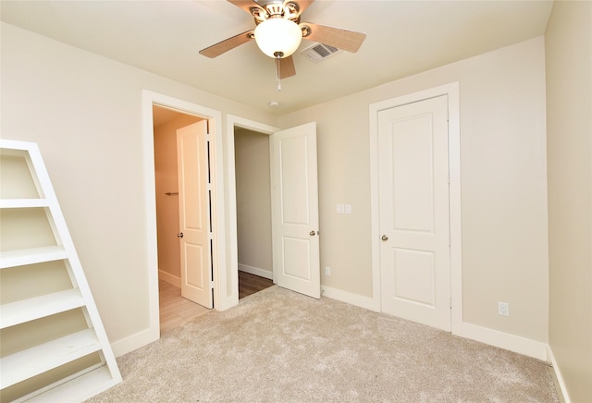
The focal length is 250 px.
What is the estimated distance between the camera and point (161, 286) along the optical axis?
3.86 m

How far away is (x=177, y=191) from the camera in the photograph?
3.88 meters

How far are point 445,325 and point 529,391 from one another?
778 millimetres

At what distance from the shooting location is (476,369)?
1869mm

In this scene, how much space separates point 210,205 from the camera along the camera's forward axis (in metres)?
2.97

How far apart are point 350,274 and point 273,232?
1.27 meters

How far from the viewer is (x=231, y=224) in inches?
122

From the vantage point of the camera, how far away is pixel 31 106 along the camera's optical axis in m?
1.76

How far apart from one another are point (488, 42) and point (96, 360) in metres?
4.01

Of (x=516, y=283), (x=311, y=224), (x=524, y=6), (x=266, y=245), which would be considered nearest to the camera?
(x=524, y=6)

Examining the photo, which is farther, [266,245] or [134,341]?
[266,245]

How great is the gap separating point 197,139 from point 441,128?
265 centimetres

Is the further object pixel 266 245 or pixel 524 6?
pixel 266 245

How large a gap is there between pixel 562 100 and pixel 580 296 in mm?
1151

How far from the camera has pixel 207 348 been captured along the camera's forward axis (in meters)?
2.21

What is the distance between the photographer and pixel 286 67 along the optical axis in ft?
5.97

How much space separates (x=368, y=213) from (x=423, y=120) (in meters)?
1.11

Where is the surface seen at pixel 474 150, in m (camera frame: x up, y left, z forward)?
(0.46, -1.59, 2.24)

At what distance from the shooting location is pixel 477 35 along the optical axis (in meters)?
1.91

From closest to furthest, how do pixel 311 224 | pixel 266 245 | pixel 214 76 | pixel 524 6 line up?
pixel 524 6 → pixel 214 76 → pixel 311 224 → pixel 266 245

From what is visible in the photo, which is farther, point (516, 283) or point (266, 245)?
point (266, 245)

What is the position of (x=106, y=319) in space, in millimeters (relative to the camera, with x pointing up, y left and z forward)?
(-969, 1555, 2072)

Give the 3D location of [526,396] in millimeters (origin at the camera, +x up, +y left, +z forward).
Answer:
(-1248, -1472, 1608)
